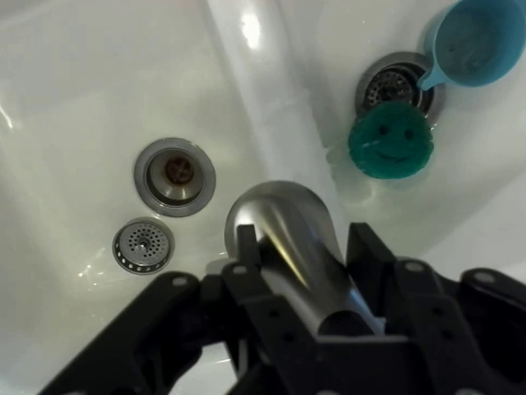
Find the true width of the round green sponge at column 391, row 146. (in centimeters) 9.9
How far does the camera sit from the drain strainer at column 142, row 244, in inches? 22.5
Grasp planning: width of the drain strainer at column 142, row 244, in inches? 3.2
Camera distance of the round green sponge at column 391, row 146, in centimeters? 50.4
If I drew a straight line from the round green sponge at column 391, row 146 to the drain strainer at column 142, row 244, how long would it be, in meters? 0.358
